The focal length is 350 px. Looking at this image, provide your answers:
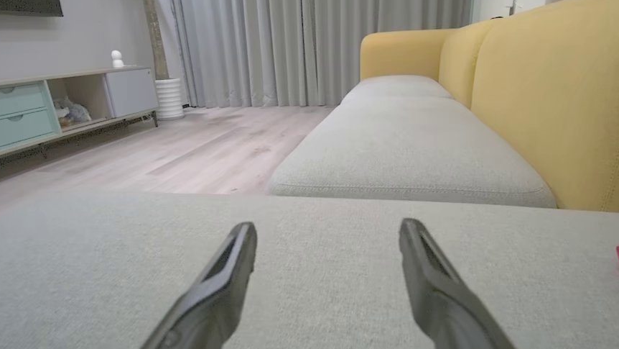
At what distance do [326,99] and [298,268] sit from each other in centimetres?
368.2

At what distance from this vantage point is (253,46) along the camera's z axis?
12.714 ft

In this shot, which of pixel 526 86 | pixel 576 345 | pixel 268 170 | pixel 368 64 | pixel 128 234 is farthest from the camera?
pixel 368 64

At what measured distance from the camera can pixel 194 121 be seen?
334.9cm

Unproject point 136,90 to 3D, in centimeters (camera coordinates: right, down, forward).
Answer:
(-136.6, -65.8, 288.8)

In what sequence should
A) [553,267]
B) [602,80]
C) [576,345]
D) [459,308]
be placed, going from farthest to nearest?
[602,80], [553,267], [576,345], [459,308]

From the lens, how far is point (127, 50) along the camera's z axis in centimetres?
322.8

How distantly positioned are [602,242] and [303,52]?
12.196 feet

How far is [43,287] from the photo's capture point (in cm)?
32.3

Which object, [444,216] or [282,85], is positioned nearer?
[444,216]

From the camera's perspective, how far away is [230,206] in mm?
482

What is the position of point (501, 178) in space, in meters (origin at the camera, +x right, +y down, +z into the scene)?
(0.347, 0.008, 0.626)

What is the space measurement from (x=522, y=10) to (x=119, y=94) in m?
2.677

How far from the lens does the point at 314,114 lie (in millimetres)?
3371

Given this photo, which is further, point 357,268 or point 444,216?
point 444,216

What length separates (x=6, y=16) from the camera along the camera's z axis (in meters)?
2.234

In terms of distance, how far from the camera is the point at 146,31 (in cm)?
346.5

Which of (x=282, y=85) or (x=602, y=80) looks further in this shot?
(x=282, y=85)

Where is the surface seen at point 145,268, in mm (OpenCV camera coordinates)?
(-158, 90, 339)

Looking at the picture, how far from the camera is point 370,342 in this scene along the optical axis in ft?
0.764

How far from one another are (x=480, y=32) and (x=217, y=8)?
3.038 meters

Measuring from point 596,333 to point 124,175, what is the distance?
2039mm

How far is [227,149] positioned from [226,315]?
2.291m
